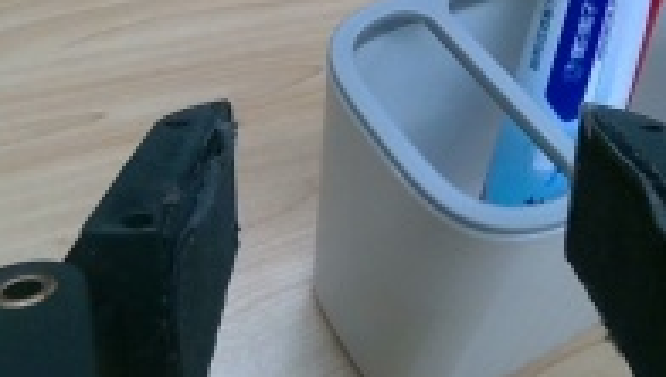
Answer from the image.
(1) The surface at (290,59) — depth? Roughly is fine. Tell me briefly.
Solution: 34 cm.
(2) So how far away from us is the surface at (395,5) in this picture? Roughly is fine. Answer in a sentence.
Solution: The depth is 19 cm.
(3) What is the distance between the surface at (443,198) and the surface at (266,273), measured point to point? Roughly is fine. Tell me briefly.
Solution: 13 cm
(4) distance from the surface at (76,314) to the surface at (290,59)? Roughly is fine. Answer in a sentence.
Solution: The distance is about 28 cm.
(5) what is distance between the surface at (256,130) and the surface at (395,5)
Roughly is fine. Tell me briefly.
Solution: About 13 cm, straight-line.
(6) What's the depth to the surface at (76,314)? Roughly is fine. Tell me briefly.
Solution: 6 cm from the camera.
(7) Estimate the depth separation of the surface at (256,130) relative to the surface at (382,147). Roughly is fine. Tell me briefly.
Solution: by 15 cm
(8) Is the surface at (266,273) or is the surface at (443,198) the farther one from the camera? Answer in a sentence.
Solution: The surface at (266,273) is further.
